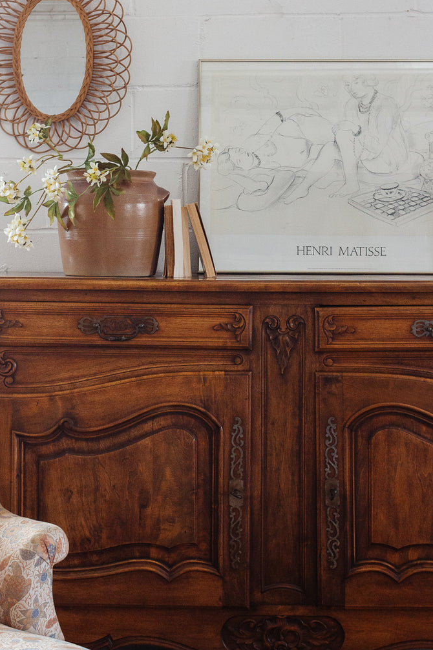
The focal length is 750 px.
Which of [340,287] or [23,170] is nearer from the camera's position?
[340,287]

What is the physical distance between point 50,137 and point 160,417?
882 mm

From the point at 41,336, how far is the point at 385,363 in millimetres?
754

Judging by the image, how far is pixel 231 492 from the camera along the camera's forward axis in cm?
165

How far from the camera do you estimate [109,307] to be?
1.63 meters

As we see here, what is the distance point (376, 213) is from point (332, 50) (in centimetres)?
47

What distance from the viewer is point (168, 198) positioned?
6.50ft

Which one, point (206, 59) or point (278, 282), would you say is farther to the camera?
point (206, 59)

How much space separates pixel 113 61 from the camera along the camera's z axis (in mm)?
2034

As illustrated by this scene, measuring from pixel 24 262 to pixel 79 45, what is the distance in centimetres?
63

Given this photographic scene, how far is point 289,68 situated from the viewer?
203cm

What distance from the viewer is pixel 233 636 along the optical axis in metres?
1.69

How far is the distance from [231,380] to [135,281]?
0.99 ft

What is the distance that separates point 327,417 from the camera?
1656 millimetres

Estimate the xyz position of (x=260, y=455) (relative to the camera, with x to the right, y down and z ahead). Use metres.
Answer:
(0.09, 0.28, 1.66)

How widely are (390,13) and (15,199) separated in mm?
1146

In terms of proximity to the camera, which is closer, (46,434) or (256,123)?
(46,434)

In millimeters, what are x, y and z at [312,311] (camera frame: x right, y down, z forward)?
(208, -32, 1639)

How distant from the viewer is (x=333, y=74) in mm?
2030

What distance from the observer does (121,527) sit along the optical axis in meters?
1.66

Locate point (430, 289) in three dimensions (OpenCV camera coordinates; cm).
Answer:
(46, -8, 162)
